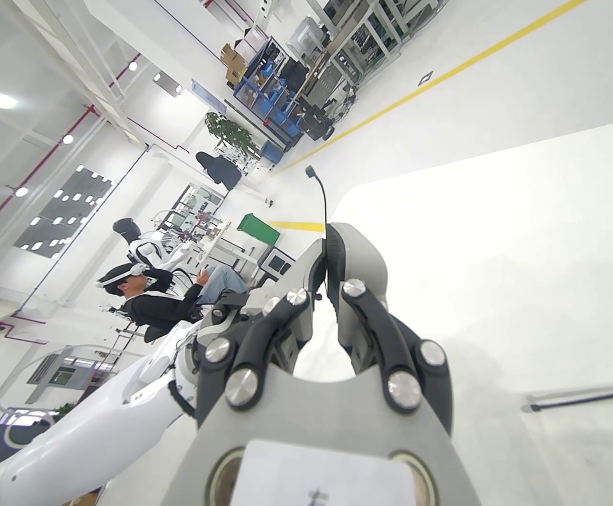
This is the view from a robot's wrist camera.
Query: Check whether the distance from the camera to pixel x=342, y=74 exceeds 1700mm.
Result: yes
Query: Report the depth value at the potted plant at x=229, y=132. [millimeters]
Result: 4891mm
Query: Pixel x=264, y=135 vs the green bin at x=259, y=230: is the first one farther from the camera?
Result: yes
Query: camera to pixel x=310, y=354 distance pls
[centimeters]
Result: 36.7cm
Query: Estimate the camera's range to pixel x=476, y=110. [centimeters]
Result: 137.7cm
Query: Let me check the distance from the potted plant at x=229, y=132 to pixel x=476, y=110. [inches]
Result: 196.6in
